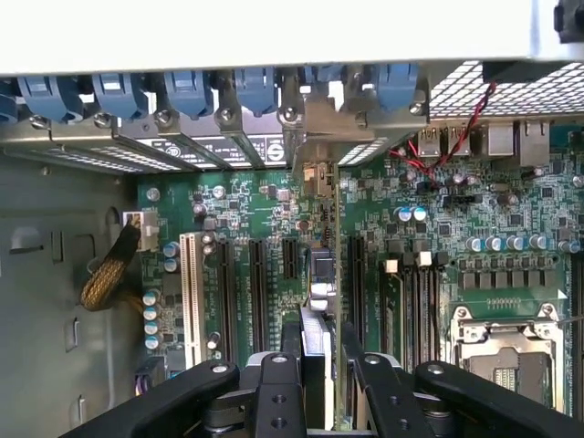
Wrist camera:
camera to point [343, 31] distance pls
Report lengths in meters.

0.074 meters from the camera.

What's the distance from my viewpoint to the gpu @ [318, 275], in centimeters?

Roughly 16.3 centimeters from the viewpoint.

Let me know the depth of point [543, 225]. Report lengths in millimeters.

The depth is 226 millimeters.

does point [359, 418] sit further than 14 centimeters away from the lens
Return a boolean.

false

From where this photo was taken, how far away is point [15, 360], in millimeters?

Roughly 134 millimeters from the viewpoint.

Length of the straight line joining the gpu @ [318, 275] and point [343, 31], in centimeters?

roughly 10.9 centimeters

